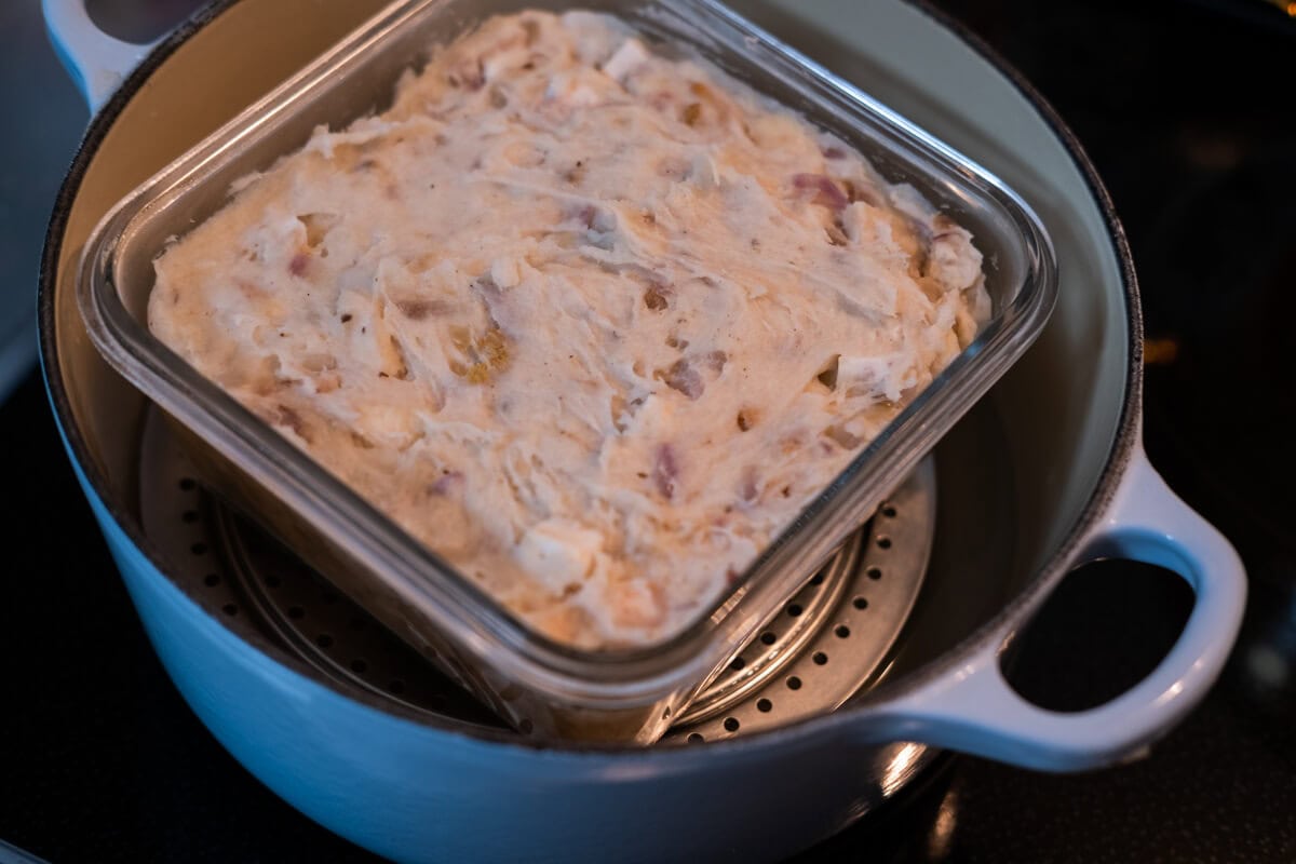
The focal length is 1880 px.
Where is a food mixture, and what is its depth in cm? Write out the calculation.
Position in the image: (577, 316)
Opposite edges: (156, 291), (966, 342)
Size in pixels = sqrt((966 - 156)**2 + (342 - 291)**2) = 812 px
Real size ~ 19.8 cm
Depth = focal length * real size / size in pixels = 1880 * 19.8 / 812 = 45.8 cm
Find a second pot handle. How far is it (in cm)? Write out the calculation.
Position in the image: (1125, 716)
Opposite edges: (959, 751), (1231, 548)
Size in pixels = sqrt((1231 - 959)**2 + (751 - 548)**2) = 339 px
Real size ~ 7.0 cm
Depth = focal length * real size / size in pixels = 1880 * 7.0 / 339 = 38.8 cm
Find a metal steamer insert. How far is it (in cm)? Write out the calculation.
Position in the image: (393, 670)
Opposite edges: (173, 572), (899, 631)
Size in pixels = sqrt((899 - 173)**2 + (631 - 572)**2) = 728 px
Real size ~ 18.6 cm
Depth = focal length * real size / size in pixels = 1880 * 18.6 / 728 = 48.0 cm
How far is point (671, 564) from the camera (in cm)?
41.7
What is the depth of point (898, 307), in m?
0.467
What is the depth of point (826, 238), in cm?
48.1
